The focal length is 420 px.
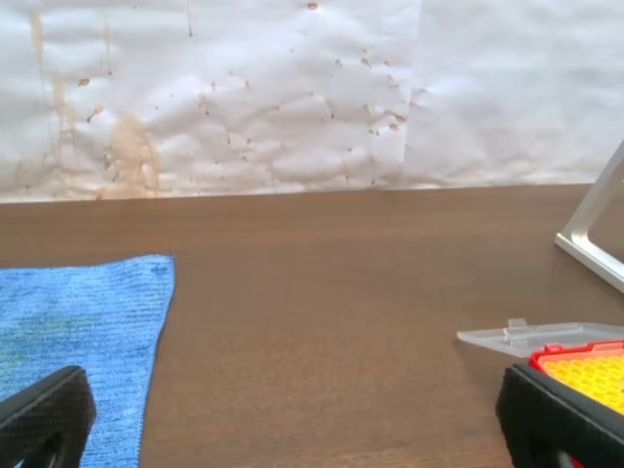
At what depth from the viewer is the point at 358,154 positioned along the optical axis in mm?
632

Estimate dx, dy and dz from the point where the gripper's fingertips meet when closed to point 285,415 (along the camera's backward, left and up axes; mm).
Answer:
(-196, 13, -90)

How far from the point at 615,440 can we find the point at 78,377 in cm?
10.3

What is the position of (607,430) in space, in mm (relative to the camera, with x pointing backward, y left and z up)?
(-69, -46, -31)

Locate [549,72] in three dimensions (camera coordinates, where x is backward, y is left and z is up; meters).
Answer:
(-0.637, -0.347, 0.237)

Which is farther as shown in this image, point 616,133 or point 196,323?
point 616,133

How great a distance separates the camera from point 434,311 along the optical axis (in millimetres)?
406

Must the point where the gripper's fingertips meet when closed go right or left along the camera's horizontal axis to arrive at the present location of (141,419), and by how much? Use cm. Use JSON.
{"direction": "left", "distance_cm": 10.9}

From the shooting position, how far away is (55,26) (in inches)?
19.08

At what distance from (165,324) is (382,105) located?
0.426m

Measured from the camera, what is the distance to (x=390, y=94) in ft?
1.980

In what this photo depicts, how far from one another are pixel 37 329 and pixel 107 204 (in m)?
0.265

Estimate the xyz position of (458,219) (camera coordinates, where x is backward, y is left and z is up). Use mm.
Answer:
(-583, -197, 20)

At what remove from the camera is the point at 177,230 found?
0.515 meters

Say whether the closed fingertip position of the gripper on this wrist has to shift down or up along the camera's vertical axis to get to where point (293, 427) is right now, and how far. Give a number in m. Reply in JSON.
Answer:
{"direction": "down", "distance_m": 0.095}

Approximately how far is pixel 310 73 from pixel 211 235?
0.257 metres

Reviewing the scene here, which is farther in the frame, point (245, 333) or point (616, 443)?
point (245, 333)

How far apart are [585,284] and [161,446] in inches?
17.39

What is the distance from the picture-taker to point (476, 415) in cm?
30.5

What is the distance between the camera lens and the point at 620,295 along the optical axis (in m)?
0.445

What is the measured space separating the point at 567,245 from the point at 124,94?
1.899 feet

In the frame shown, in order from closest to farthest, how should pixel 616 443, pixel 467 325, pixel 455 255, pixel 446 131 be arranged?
pixel 616 443 → pixel 467 325 → pixel 455 255 → pixel 446 131

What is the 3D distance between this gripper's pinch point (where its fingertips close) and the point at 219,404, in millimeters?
225

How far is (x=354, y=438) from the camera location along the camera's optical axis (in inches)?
11.05

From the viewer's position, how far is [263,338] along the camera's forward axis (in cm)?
35.7

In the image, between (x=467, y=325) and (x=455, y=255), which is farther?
(x=455, y=255)

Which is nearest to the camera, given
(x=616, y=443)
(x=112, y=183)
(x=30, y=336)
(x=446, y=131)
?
(x=616, y=443)
